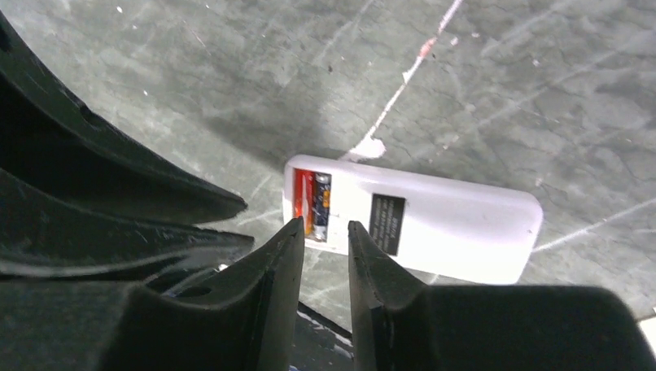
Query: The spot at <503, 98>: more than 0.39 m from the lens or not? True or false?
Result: false
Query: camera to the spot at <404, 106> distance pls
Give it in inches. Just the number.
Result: 6.9
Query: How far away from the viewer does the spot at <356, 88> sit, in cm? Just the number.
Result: 17.6
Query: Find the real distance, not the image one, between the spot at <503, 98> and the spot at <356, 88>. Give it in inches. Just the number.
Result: 2.7
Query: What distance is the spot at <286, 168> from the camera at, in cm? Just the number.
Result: 19.3
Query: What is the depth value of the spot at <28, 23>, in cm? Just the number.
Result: 21.0
